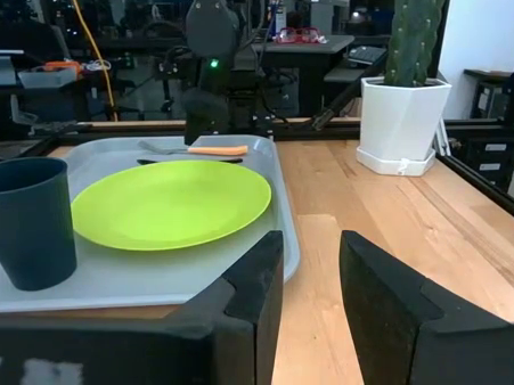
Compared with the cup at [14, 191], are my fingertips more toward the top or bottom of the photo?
Bottom.
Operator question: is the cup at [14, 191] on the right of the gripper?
No.
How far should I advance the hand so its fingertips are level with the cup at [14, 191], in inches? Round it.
~7in.
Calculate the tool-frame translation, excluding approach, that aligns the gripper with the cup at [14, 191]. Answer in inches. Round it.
Left by 8in and down by 2in.
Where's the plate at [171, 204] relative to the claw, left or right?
Left.
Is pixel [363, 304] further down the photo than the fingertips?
Yes.
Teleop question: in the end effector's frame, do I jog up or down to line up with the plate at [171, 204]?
Down.
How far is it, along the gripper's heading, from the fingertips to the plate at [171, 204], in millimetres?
~350mm.
